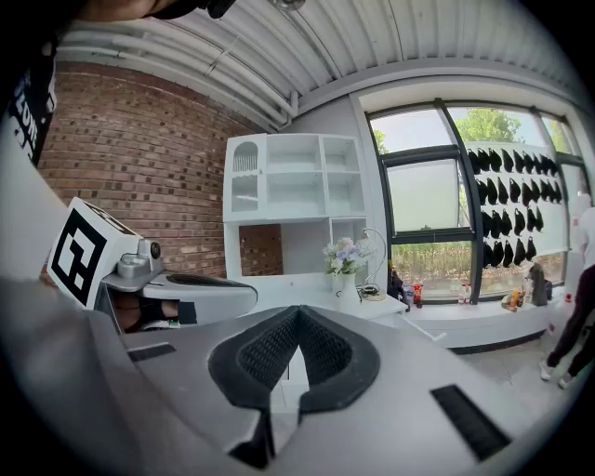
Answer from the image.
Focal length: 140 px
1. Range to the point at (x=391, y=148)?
1.26 m
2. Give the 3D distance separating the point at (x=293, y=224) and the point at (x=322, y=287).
0.87 m
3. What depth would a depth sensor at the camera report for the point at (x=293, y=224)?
1.65 m
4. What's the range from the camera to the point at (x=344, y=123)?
1.24 m
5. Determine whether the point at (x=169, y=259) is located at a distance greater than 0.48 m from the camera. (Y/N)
Y
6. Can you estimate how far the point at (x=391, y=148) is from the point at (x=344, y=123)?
0.60 m
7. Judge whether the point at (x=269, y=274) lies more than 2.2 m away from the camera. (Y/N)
N
